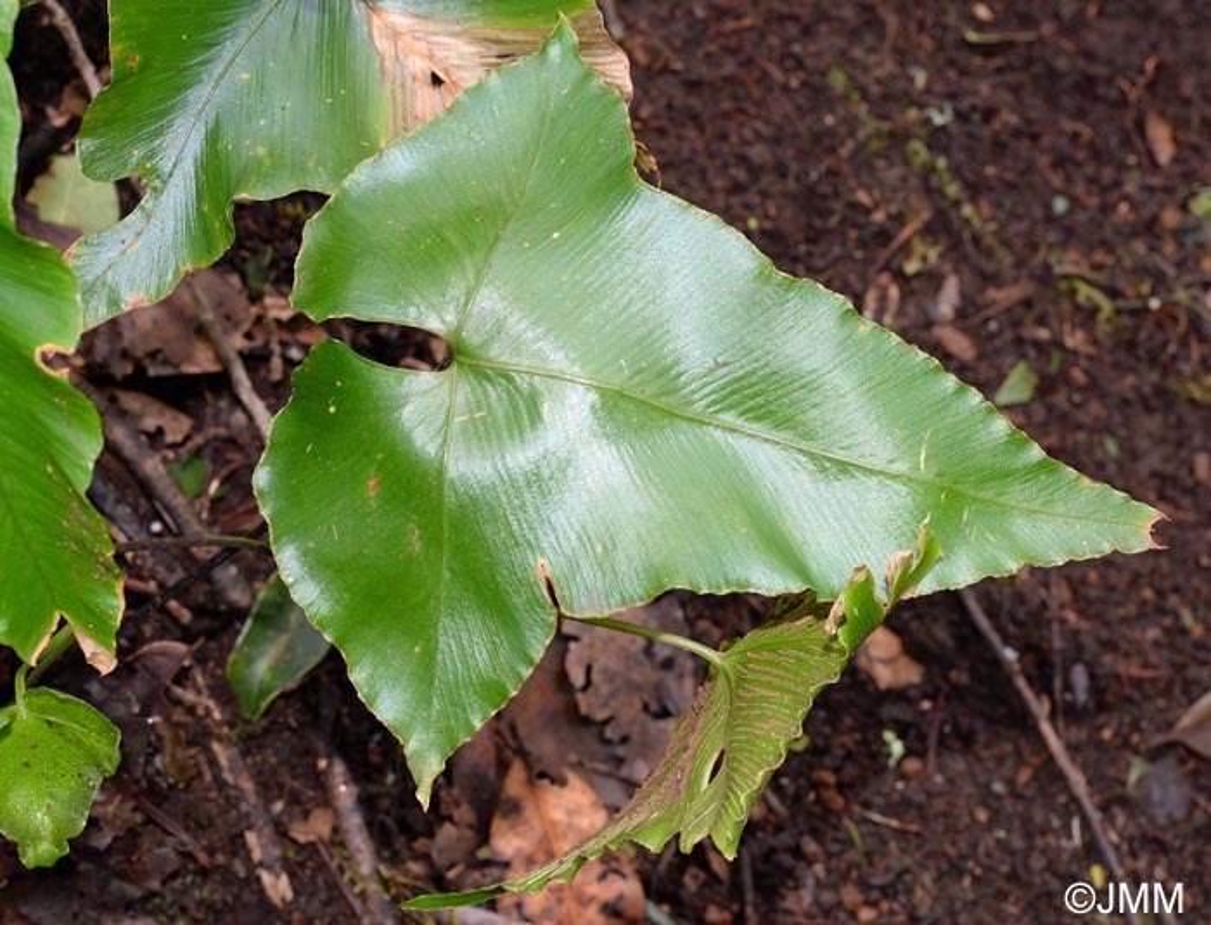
- camera-to-leaf midrib @ (772, 440) distance: 0.25 metres
- depth of the spot at (718, 279): 0.26 metres
- depth reading for the spot at (485, 317): 0.26 metres
